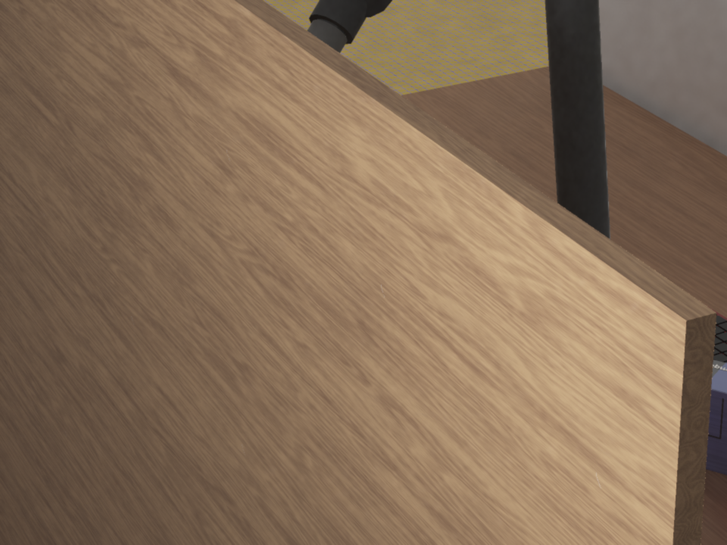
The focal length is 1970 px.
distance from camera to the spot at pixel (x=721, y=332)?
A) 15.0 ft B) 7.5 ft
Answer: B) 7.5 ft
The spot at pixel (x=70, y=192) vs the spot at pixel (x=204, y=145): is the first one nearer the camera?
A) No B) Yes
Answer: A) No
the depth at the spot at pixel (x=510, y=326)?
A) 4.2 ft B) 17.2 ft C) 2.0 ft D) 8.5 ft
Answer: A) 4.2 ft
Is the spot at pixel (x=150, y=250) nearer than 4.2 ft to the camera or not?
A) Yes B) No
Answer: B) No
Estimate the distance from the camera to the spot at pixel (x=320, y=477).
A) 5.4 ft B) 17.8 ft C) 9.8 ft
Answer: A) 5.4 ft
Can you tell how far the spot at pixel (x=719, y=381) is from the camera?
A) 6.7 ft B) 11.7 ft
Answer: A) 6.7 ft
